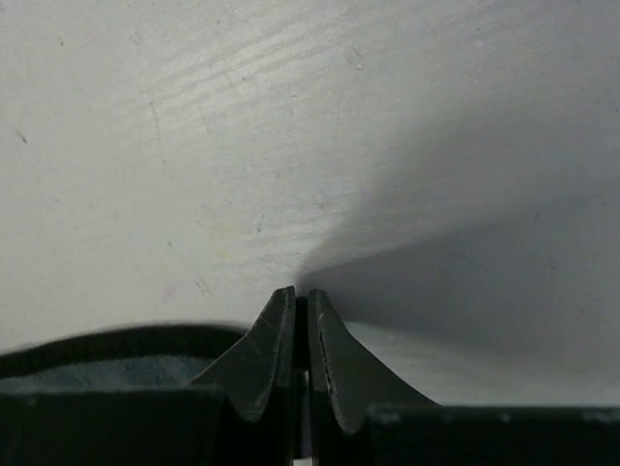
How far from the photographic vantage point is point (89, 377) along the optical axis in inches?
8.58

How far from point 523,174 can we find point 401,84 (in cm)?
3.3

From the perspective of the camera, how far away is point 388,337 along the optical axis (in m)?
0.146

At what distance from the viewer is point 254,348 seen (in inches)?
3.80

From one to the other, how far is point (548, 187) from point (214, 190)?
87mm

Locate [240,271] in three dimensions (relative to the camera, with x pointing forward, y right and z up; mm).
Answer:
(159, -21, -12)

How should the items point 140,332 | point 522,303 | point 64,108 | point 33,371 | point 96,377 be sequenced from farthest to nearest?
1. point 33,371
2. point 96,377
3. point 140,332
4. point 64,108
5. point 522,303

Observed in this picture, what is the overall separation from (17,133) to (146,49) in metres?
0.068

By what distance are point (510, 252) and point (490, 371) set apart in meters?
0.035

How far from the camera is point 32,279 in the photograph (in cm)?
20.9

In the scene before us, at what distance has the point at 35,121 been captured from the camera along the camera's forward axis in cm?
16.9

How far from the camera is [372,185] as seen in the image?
12.9cm

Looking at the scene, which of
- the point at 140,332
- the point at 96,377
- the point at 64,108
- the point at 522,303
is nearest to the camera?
the point at 522,303

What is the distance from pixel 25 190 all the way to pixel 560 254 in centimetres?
17.4

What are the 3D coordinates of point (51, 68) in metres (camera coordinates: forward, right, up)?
(0.157, -0.078, 0.050)

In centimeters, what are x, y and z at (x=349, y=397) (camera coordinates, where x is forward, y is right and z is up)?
(7.4, 0.6, -2.3)

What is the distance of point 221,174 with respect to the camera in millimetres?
147

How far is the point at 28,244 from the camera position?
200 mm

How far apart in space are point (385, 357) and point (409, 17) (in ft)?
0.296

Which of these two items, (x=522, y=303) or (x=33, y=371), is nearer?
(x=522, y=303)

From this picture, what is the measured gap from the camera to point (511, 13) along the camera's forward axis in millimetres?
101

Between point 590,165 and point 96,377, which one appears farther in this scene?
point 96,377

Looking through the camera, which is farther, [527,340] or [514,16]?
[527,340]
